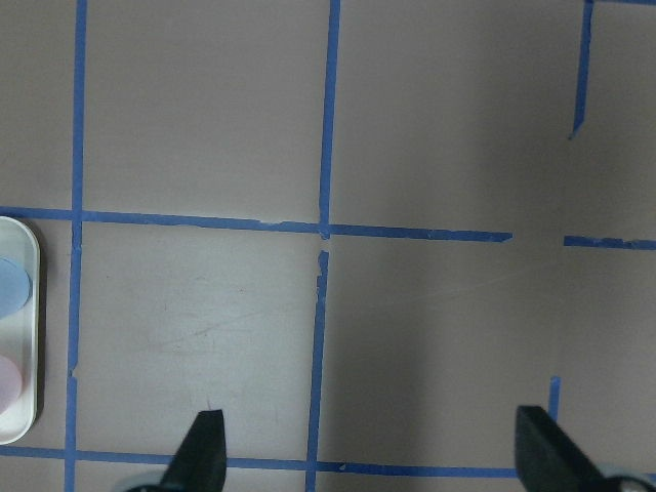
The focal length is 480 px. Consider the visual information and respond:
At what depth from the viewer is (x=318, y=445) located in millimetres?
480

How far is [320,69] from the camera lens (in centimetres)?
45.7

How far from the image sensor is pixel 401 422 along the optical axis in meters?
0.480

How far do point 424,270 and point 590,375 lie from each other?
0.660ft

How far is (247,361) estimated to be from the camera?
0.473 metres

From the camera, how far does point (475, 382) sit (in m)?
0.478

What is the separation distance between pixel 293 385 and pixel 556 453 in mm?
379

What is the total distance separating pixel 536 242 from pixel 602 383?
160 mm

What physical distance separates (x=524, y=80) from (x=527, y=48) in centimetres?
3.0

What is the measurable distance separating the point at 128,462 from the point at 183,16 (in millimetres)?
442

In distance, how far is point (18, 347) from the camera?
1.526 ft

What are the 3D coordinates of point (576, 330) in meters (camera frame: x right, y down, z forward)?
(0.247, 0.083, 0.477)

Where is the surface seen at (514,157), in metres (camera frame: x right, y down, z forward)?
(0.179, -0.089, 0.466)

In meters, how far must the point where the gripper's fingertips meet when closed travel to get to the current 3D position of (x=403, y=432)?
0.350

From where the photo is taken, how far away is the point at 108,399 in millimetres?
474

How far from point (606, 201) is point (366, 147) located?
0.244 meters

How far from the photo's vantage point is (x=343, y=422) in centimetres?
47.9

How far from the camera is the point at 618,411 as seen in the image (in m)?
0.483

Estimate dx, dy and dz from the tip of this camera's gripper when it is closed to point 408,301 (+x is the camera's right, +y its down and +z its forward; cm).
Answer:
(6.5, -0.4, 31.2)

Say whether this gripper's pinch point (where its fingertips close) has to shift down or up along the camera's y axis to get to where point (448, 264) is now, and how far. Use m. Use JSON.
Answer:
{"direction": "up", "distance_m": 0.041}

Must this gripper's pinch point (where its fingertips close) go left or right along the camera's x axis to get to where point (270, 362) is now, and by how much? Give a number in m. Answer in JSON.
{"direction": "left", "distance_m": 0.073}

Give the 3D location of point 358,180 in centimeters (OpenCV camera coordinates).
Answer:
(2.7, -6.6, 46.5)
